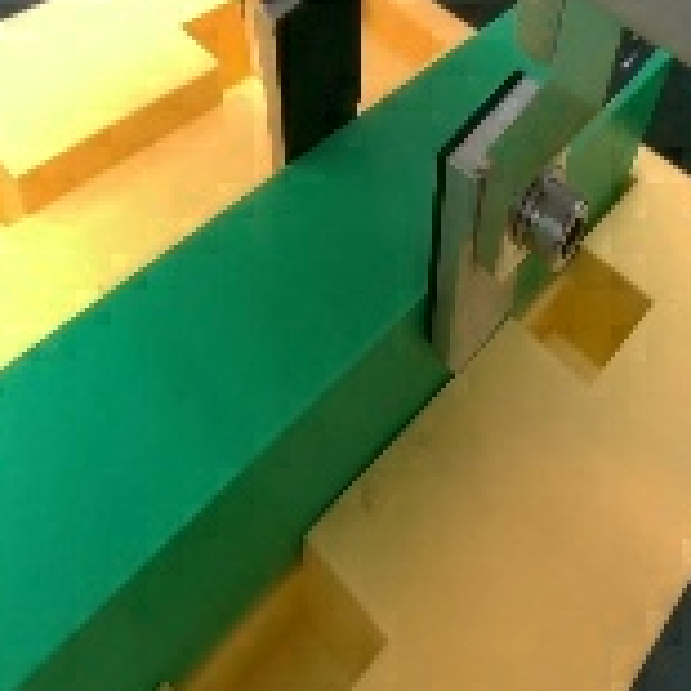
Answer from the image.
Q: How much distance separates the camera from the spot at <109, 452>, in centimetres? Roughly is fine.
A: The depth is 10 centimetres.
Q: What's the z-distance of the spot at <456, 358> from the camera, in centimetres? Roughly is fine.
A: It's roughly 13 centimetres from the lens.
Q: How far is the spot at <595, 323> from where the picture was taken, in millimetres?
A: Maybe 195 millimetres.
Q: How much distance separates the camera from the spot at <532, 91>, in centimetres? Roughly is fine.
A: About 11 centimetres from the camera.
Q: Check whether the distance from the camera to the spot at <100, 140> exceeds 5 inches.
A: yes
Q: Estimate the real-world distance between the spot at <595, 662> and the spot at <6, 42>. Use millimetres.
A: Looks like 212 millimetres.
